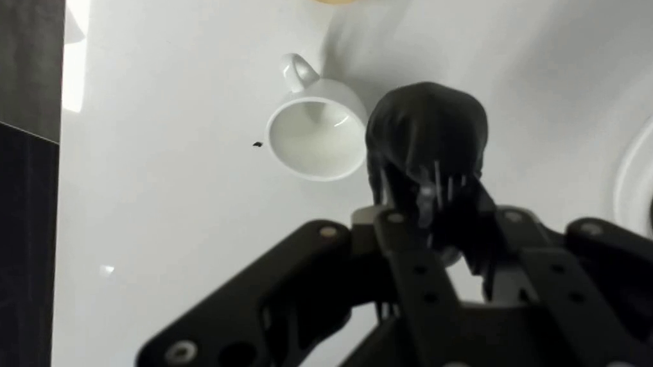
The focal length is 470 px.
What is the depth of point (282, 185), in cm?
36.9
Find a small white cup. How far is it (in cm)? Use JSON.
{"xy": [314, 131], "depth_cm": 31.6}
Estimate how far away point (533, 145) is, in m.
0.32
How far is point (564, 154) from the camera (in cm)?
32.0
